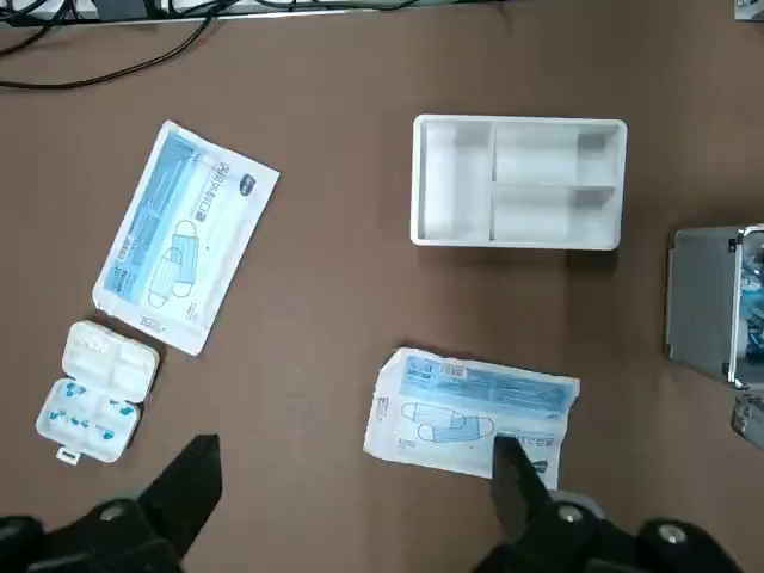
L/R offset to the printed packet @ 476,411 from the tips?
Roughly 11.4 centimeters to the right for the printed packet @ 476,411.
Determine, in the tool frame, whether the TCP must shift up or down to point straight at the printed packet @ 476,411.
To aim directly at the printed packet @ 476,411, the end effector must shift, in its own frame, down.
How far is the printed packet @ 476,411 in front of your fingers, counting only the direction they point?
That'd be 39.1 centimeters.
